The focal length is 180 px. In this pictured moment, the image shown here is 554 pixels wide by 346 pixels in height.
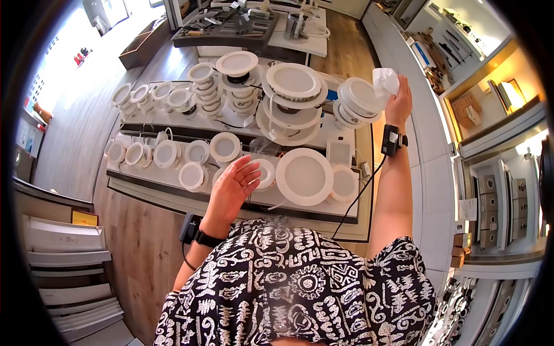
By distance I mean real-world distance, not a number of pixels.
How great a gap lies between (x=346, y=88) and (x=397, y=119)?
0.212m

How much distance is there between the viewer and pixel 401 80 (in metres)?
0.313

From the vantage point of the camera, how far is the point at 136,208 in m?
1.109

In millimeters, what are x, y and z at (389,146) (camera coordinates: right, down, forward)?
(233, -75, 333)

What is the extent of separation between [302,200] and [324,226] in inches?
7.94

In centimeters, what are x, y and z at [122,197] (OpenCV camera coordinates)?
(-139.5, 15.3, 106.5)

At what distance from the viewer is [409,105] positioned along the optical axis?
0.325 metres

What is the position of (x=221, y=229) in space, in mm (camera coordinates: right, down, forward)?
(-125, 99, 334)

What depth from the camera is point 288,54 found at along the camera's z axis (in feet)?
2.249

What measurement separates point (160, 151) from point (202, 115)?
21.5cm

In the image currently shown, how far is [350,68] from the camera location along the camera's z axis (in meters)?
1.875

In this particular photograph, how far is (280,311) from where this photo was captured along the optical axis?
16.2cm

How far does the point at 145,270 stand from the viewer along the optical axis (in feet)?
3.314

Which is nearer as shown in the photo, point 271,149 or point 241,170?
point 241,170

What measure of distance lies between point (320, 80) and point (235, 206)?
15.01 inches

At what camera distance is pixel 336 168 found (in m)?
0.562

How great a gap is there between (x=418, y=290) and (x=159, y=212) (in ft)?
5.102

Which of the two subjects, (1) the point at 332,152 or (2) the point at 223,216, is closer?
(2) the point at 223,216

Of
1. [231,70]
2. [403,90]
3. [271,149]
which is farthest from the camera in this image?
[271,149]

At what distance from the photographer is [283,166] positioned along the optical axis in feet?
1.636

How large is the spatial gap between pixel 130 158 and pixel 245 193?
42.5cm

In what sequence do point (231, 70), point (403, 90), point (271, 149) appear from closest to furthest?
point (403, 90), point (231, 70), point (271, 149)
